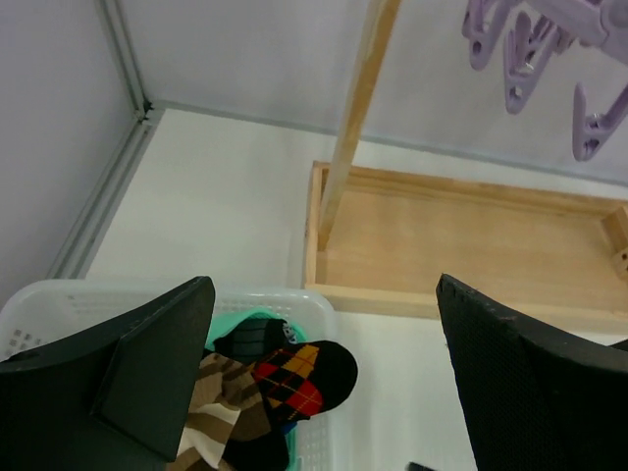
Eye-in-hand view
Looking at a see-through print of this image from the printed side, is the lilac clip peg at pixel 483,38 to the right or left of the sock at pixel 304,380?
right
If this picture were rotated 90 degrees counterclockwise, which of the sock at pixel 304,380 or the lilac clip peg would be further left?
the lilac clip peg
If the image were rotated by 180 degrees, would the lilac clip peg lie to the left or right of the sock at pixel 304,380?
left
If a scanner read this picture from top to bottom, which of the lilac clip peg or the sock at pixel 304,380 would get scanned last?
the sock
